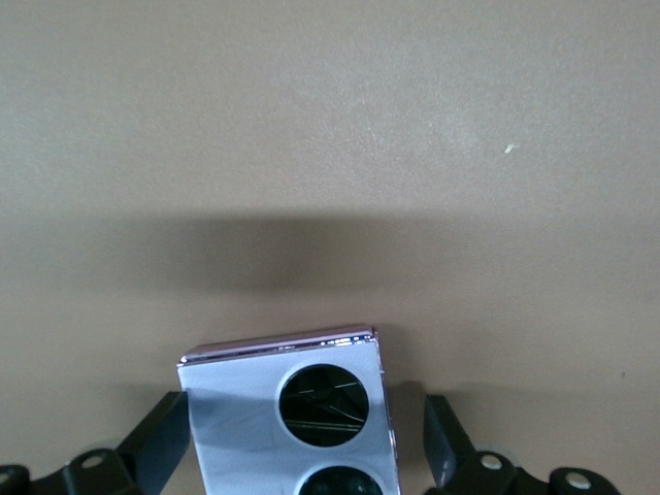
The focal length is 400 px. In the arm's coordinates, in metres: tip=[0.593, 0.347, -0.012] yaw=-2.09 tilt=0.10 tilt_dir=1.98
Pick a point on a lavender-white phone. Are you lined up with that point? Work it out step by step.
Lavender-white phone: pixel (238, 414)
Where the gripper would land: (308, 403)
Gap right in the image ≈ -0.023 m
Gap up in the image ≈ 0.008 m, after correcting for the viewing angle (in raw pixels, the point is below the landing spot)
Image right, in the arm's axes = (cos(yaw), sin(yaw)) = (cos(-2.09), sin(-2.09)) = (-0.496, -0.868)
Image up, in the arm's axes = (-sin(yaw), cos(yaw)) = (0.868, -0.496)
Move = gap right × image right + gap up × image up = -0.023 × (-0.496, -0.868) + 0.008 × (0.868, -0.496) = (0.018, 0.016) m
Target = tip + move = (0.593, 0.347) + (0.018, 0.016) = (0.611, 0.363) m
Length of the move = √(0.018² + 0.016²) = 0.024 m
Lined up (within 0.02 m)? 0.024 ≥ 0.02, so no
